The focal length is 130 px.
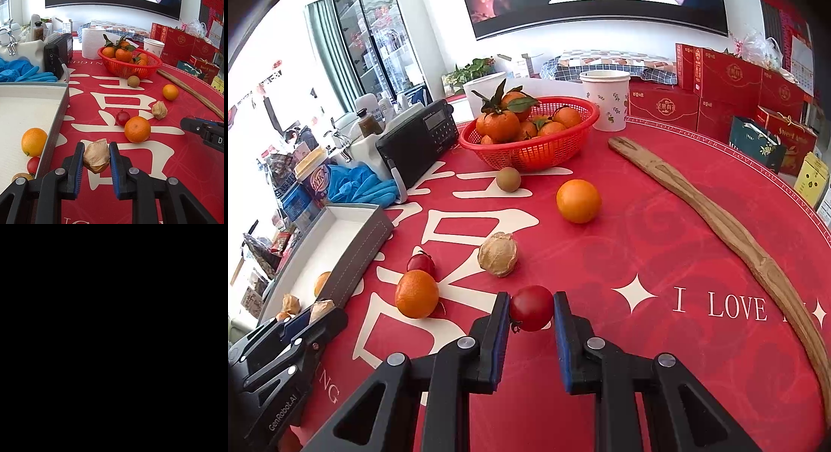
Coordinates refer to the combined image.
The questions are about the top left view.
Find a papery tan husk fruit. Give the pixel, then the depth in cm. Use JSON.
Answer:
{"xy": [96, 155], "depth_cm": 9.9}

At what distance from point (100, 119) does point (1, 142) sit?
161mm

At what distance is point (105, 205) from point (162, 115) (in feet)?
0.53

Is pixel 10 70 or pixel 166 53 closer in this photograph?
pixel 10 70

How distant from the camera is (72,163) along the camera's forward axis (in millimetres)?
81

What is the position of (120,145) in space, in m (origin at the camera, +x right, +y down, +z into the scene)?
(0.012, 0.046, 0.174)

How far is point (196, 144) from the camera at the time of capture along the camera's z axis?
188 millimetres

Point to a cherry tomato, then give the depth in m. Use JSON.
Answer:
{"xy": [33, 164], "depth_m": 0.112}

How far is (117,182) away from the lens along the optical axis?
7.0cm

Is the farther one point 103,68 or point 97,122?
point 103,68

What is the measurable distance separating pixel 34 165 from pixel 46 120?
87mm

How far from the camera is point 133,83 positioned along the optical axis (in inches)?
11.01

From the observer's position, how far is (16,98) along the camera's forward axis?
211mm

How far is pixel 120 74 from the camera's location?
29.9cm

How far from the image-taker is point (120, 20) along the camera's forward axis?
1.50m

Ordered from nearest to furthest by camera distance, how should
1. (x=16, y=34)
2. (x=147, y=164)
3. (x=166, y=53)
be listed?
(x=147, y=164) → (x=16, y=34) → (x=166, y=53)

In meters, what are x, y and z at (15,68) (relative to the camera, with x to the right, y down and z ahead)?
(-0.212, -0.101, 0.223)

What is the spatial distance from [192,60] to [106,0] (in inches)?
50.41

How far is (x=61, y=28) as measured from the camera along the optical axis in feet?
4.67
